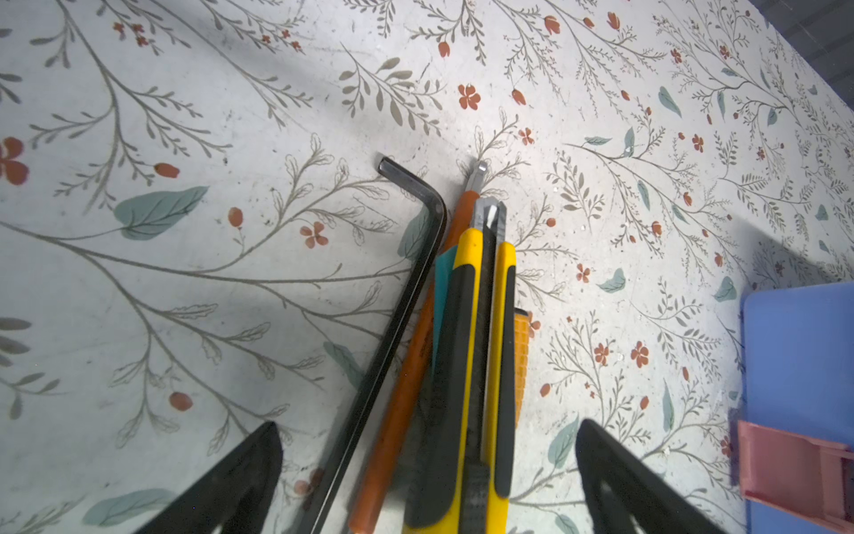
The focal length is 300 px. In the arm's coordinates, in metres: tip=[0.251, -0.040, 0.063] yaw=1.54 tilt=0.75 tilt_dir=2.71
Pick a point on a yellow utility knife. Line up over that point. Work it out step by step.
Yellow utility knife: at (461, 486)
Spot straight below the gripper: (388, 406)
Offset right in the image ≈ 0.018 m
Offset up in the image ≈ -0.019 m
Image right, in the arm's axes = (cos(yaw), sin(yaw)) = (cos(1.54), sin(1.54)) = (0.031, 1.000)
Image up, in the arm's axes = (-sin(yaw), cos(yaw)) = (-1.000, 0.031)
Move = offset right × image right + offset up × image up = 0.018 × (0.031, 1.000) + (-0.019) × (-1.000, 0.031) = (0.020, 0.017) m
Goal = tip + move = (0.251, -0.040) + (0.020, 0.017) = (0.271, -0.023) m
Length of the move = √(0.020² + 0.017²) = 0.026 m
Lined up already (within 0.02 m)? 0.026 ≥ 0.02, so no
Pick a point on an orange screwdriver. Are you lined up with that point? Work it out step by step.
Orange screwdriver: at (407, 388)
Spot straight below the gripper: (388, 406)
Offset right in the image ≈ 0.009 m
Offset up in the image ≈ 0.007 m
Image right, in the arm's axes = (cos(yaw), sin(yaw)) = (cos(1.54), sin(1.54)) = (0.031, 1.000)
Image up, in the arm's axes = (-sin(yaw), cos(yaw)) = (-1.000, 0.031)
Move = offset right × image right + offset up × image up = 0.009 × (0.031, 1.000) + 0.007 × (-1.000, 0.031) = (-0.007, 0.009) m
Goal = tip + move = (0.251, -0.040) + (-0.007, 0.009) = (0.244, -0.031) m
Length of the move = √((-0.007)² + 0.009²) = 0.011 m
Lined up (within 0.02 m)? 0.011 < 0.02, so yes
